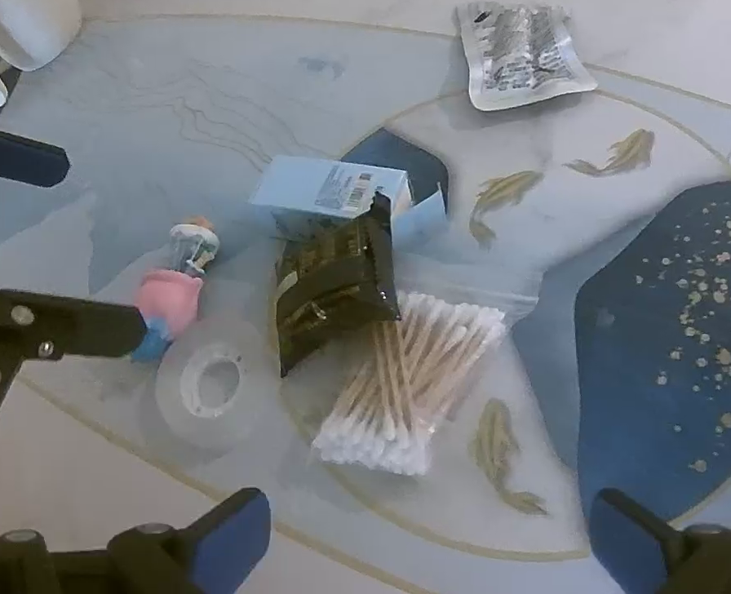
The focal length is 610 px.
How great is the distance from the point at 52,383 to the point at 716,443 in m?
0.337

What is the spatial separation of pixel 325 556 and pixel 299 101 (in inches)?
9.71

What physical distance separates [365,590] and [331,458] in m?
0.054

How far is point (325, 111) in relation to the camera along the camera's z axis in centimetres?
32.9

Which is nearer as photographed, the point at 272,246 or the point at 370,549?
the point at 370,549

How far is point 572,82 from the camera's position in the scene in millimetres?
281

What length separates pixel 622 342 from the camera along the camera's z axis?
22.1 cm

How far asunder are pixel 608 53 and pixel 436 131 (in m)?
0.102

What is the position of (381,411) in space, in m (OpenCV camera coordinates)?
(0.006, 0.045, 0.238)

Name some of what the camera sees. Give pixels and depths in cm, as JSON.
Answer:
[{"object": "foil packet", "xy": [520, 53], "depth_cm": 30.2}]

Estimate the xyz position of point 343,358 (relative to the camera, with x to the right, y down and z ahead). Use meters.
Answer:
(-0.009, 0.026, 0.255)

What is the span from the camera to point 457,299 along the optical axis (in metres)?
0.249

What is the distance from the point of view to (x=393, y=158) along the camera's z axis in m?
0.295

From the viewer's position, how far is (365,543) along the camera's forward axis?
216 mm

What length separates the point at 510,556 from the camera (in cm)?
19.6

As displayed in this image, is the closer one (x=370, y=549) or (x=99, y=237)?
(x=370, y=549)

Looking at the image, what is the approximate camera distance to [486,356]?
233 mm
